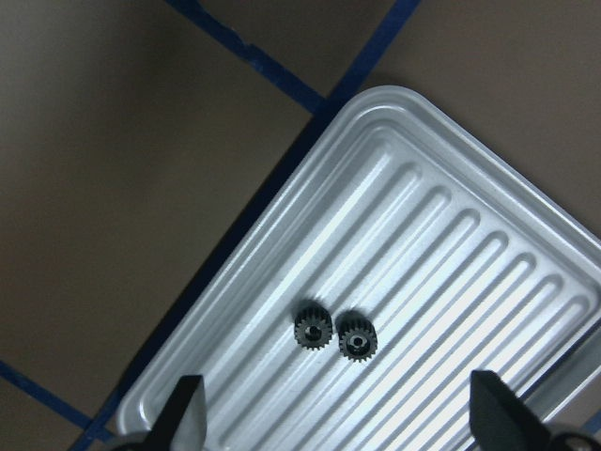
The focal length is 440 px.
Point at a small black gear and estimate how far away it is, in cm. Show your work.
Position in the image: (314, 321)
Edge pixels: (313, 306), (313, 349)
Size in pixels = 349 - 306 = 43 px
Actual size ≈ 2.3 cm
Distance from the camera = focal length · actual size / size in pixels = 440 · 2.3 / 43 = 23.5 cm
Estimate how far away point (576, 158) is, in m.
0.225
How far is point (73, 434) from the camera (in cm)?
27.9
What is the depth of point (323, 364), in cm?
25.8
